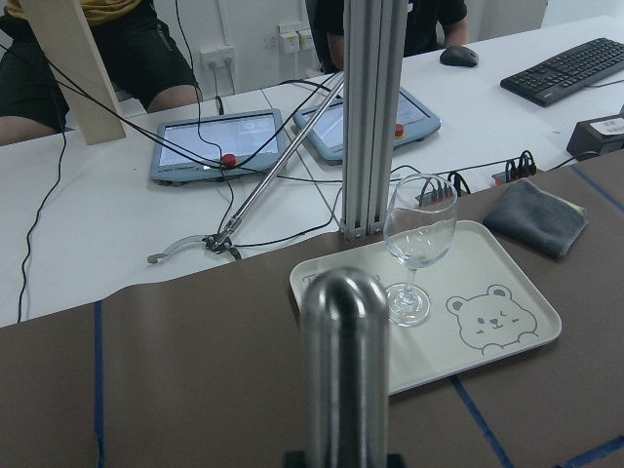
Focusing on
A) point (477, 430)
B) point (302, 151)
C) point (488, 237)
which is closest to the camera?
point (477, 430)

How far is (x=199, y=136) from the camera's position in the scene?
1077mm

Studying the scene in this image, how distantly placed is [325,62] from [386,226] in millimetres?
1246

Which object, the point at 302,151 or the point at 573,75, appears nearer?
the point at 302,151

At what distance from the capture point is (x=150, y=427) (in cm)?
50.7

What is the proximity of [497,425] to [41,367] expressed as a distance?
1.798 feet

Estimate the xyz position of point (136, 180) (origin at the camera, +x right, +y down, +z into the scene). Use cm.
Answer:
(-39.0, -12.4, 100.9)

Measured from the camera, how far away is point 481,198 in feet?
2.463

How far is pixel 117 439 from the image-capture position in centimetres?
50.0

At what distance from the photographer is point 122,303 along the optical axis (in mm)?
631

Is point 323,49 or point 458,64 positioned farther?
point 323,49

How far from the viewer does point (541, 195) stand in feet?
2.381

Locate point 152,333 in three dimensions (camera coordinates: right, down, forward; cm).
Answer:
(-20.9, 12.8, 59.4)

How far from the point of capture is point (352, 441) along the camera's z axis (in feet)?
0.368

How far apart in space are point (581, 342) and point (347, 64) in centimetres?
43.9

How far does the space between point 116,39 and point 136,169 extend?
0.552 m

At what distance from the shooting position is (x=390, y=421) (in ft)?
1.642

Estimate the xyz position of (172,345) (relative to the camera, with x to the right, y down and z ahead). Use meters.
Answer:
(-0.180, 0.140, 0.581)

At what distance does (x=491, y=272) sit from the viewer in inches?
25.20

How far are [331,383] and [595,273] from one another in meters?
0.651

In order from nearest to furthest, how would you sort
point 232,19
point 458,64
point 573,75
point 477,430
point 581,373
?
point 477,430
point 581,373
point 573,75
point 458,64
point 232,19

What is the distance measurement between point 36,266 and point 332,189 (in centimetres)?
58.6

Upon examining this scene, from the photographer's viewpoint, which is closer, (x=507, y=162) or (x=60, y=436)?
(x=60, y=436)
